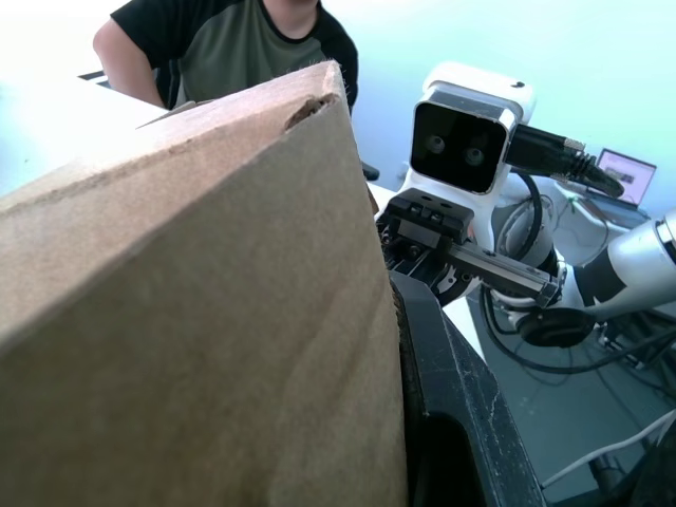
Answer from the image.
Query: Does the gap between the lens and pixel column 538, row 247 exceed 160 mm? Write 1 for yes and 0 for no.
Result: 1
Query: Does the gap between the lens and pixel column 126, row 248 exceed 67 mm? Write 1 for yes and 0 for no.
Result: 0
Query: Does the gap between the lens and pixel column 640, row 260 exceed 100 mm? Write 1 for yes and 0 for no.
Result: 1
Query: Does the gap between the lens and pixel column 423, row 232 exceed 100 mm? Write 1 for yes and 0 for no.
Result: 1
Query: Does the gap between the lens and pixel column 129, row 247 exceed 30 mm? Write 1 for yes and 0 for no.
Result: 1
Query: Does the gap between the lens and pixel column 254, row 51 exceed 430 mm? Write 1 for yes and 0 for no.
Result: 1
